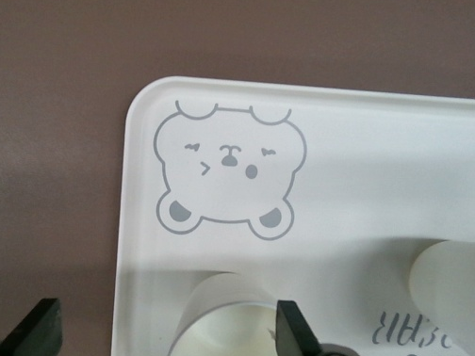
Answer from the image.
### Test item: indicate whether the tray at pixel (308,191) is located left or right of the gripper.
Should be right.

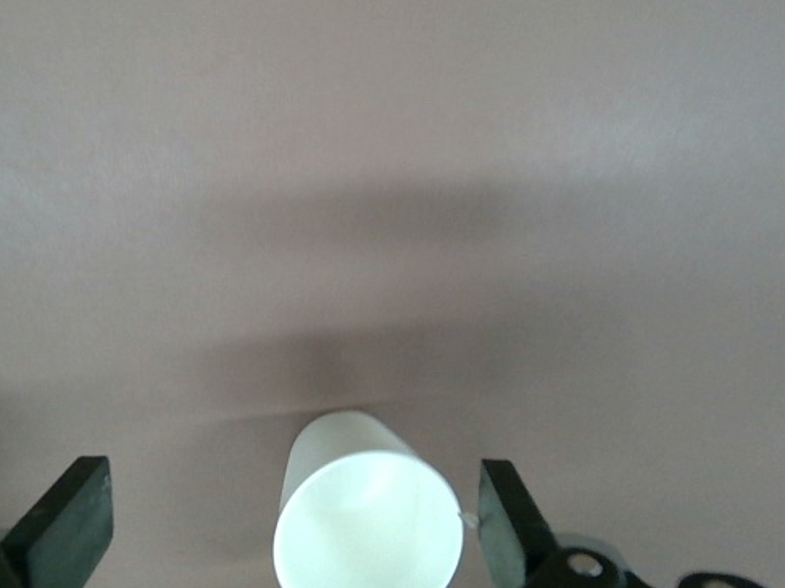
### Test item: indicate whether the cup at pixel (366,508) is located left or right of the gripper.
Should be right.

